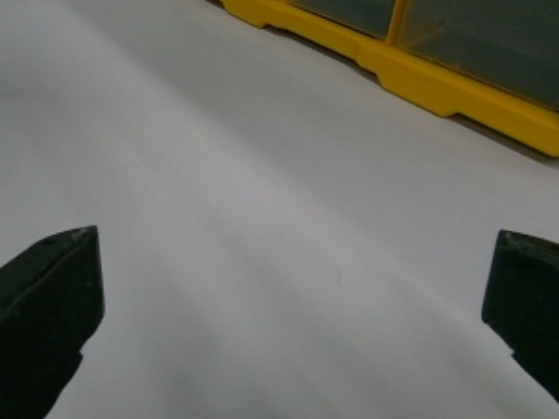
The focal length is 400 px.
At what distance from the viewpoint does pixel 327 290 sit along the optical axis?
0.168m

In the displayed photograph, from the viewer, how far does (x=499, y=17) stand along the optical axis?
0.232 m

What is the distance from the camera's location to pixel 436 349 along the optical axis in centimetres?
15.2

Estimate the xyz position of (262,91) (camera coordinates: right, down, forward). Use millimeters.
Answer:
(-12, -84, 285)

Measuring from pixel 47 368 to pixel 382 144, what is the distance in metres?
0.217

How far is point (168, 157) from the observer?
8.95 inches

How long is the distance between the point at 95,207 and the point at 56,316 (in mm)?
145

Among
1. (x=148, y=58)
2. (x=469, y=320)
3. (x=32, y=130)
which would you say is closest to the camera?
(x=469, y=320)

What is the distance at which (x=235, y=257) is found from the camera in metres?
0.179

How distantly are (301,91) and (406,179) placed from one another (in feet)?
0.354

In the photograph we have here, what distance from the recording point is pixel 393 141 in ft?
0.813

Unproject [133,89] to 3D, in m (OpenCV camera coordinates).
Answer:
(-0.105, -0.086, 0.281)

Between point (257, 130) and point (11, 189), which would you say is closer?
point (11, 189)

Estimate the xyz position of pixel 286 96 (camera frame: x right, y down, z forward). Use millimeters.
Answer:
(5, -78, 280)

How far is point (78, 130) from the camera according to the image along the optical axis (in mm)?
244

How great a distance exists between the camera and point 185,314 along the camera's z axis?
0.157 metres

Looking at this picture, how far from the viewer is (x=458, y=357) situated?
0.150m

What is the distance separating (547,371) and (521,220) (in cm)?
15.0

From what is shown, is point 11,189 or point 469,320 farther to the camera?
point 11,189

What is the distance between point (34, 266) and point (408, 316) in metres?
0.138

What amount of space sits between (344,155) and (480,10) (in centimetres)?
11.4

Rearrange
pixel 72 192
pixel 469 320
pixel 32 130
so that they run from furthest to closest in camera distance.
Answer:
pixel 32 130
pixel 72 192
pixel 469 320

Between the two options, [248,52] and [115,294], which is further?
[248,52]
